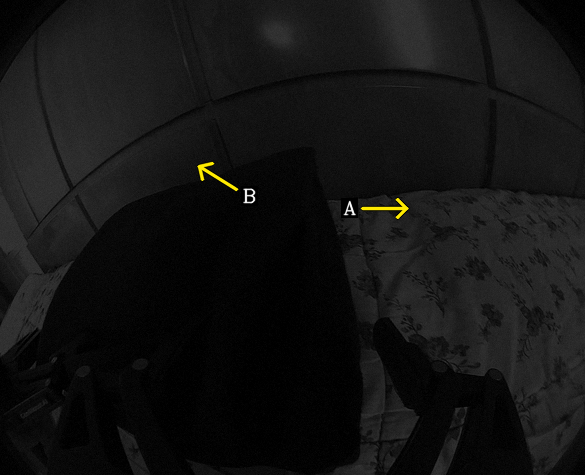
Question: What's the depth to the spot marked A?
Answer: Around 0.23 m

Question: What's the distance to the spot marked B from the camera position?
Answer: Around 0.26 m

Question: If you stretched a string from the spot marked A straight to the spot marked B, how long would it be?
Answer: Around 0.26 m

